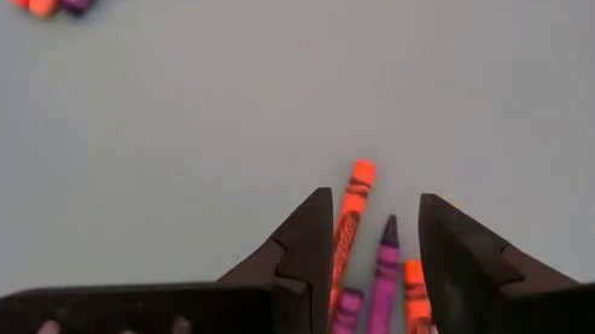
How would the gripper need to translate, in its own coordinates, for its tips to touch the purple crayon at x=388, y=261? In cm, please.
Answer:
0.7cm right, 4.3cm down, 3.5cm forward
What about the orange crayon at x=44, y=1, within 10cm of the jaw tips? Return a boolean.
Answer:
false
